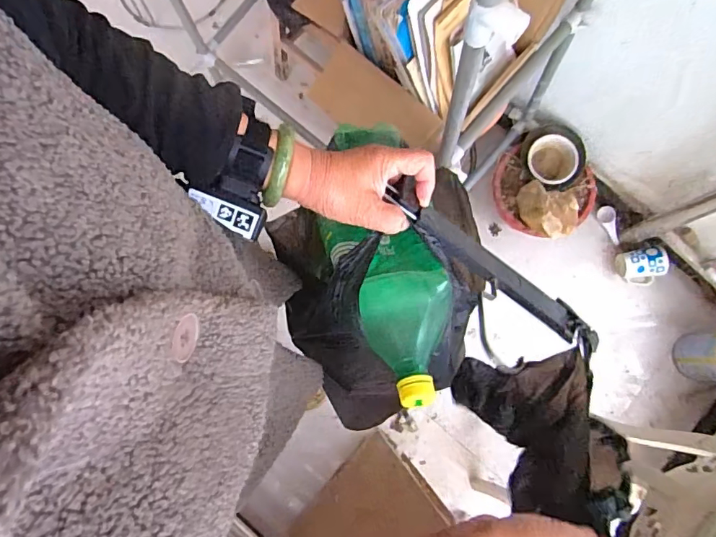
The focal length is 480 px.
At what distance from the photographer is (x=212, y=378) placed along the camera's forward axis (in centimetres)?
24.8

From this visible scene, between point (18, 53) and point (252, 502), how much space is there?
4.355 ft

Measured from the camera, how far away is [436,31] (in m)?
0.741

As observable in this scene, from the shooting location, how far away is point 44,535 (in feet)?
0.508

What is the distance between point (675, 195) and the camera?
1.123m

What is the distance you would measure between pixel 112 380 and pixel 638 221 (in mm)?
1406

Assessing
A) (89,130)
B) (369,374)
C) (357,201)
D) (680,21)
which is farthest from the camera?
(680,21)

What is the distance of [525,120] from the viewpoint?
123.0cm

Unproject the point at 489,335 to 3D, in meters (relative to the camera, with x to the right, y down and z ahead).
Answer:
(0.352, 0.181, 1.298)

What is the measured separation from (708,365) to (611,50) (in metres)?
0.781

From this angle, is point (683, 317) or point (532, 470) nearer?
point (532, 470)

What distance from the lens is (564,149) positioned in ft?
3.887

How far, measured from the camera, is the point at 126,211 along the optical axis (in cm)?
21.9

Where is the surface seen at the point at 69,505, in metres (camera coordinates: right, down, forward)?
(-0.099, 0.082, 0.166)

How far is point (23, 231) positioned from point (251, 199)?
0.250 metres

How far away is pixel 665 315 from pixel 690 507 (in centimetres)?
91.6

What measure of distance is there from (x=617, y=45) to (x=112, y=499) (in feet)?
3.722

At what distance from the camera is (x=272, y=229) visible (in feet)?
1.839

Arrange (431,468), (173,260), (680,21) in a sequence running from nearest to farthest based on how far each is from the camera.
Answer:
(173,260) < (680,21) < (431,468)

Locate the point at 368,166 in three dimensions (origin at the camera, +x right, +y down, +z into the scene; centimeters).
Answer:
(0.9, -8.9, 42.2)

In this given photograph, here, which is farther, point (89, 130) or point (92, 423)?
point (89, 130)

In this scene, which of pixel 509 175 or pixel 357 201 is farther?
pixel 509 175

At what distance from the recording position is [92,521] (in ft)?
0.550
